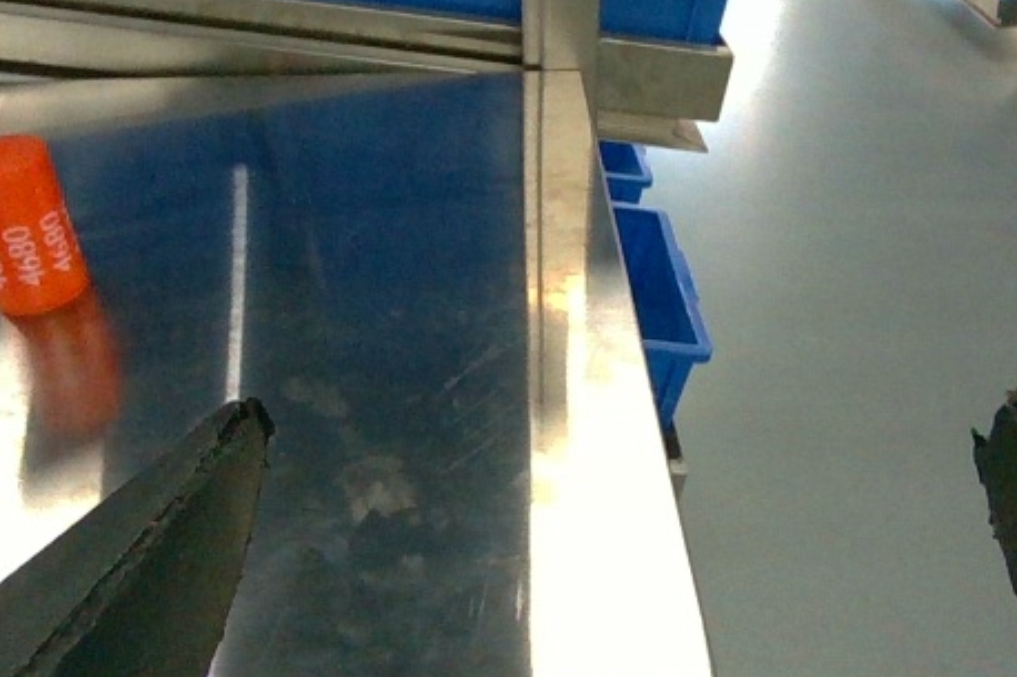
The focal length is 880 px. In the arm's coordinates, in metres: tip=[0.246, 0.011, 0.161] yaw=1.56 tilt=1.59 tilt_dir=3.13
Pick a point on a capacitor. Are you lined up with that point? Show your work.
Capacitor: at (16, 227)
Where the gripper would land if lowered vertically: below the image
Error right in the image ≈ -0.274 m
Error up in the image ≈ 0.301 m
Image right, in the arm's axes = (cos(yaw), sin(yaw)) = (cos(1.56), sin(1.56)) = (0.011, 1.000)
Image up, in the arm's axes = (-sin(yaw), cos(yaw)) = (-1.000, 0.011)
Move = error right · image right + error up · image up = -0.274 · (0.011, 1.000) + 0.301 · (-1.000, 0.011) = (-0.304, -0.271) m
New position = tip + move = (0.246, 0.011) + (-0.304, -0.271) = (-0.058, -0.260) m
Length of the move = √((-0.304)² + (-0.271)²) = 0.407 m
Lined up (within 0.02 m)? 0.407 ≥ 0.02, so no
